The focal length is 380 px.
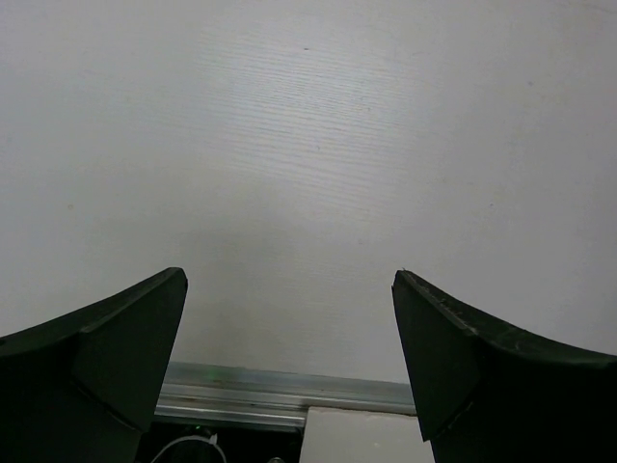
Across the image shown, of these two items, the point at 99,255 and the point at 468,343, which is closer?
the point at 468,343

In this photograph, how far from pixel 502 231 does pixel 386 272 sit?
0.119 m

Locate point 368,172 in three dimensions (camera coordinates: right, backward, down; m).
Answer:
(0.060, -0.337, -0.056)

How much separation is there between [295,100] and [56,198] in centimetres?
21.7

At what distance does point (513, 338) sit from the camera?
0.080 metres

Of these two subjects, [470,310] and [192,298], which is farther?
[192,298]

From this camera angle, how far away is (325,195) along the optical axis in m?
0.336

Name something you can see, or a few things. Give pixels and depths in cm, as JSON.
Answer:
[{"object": "metal rail", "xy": [279, 395], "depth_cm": 35.4}]

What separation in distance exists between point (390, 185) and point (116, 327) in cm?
28.4

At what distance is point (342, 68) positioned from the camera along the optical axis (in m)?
0.324

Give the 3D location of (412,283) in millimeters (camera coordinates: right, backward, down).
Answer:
(37, -126, 16)

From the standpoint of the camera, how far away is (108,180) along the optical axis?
316 mm

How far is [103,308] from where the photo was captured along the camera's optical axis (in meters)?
0.101

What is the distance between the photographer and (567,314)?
1.228 ft

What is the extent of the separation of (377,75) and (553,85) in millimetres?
168

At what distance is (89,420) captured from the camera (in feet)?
0.278

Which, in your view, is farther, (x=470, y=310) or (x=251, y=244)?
(x=251, y=244)

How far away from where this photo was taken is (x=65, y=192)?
0.314 meters
